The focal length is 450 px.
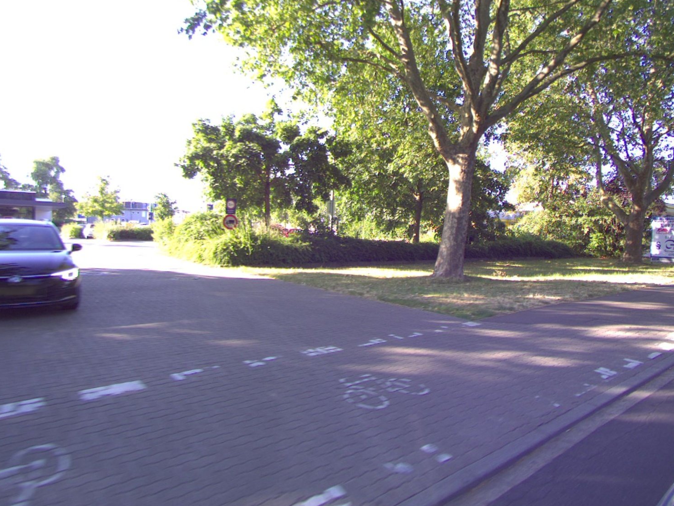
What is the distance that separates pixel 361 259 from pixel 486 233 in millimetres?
13177

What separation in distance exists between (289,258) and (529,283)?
9.09 meters

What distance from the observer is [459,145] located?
1444 centimetres

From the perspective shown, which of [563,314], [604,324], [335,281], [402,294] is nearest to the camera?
[604,324]

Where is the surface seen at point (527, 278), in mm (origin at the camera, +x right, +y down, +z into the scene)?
(6191, 800, 14676)

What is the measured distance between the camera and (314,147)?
1854cm

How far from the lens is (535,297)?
10353 mm

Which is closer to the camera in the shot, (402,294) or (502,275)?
(402,294)

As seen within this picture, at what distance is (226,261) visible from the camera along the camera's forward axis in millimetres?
16775

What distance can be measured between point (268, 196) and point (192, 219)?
409 centimetres

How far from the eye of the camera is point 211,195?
1894cm

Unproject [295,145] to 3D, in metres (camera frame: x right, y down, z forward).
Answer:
(-1.66, -4.16, 18.09)

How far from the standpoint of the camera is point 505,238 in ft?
93.3

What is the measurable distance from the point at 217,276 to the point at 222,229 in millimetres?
6549

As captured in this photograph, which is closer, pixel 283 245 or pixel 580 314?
pixel 580 314

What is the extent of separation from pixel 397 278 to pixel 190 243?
9.20m

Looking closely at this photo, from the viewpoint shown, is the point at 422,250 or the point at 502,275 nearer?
the point at 502,275

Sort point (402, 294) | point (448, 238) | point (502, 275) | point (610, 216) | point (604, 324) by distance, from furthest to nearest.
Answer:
point (610, 216)
point (502, 275)
point (448, 238)
point (402, 294)
point (604, 324)

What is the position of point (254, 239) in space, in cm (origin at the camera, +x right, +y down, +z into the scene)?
(-326, -53, 1774)

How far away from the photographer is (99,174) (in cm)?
4863

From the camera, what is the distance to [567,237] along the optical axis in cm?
3439

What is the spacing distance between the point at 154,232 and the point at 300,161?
780 centimetres

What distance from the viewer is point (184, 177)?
766 inches
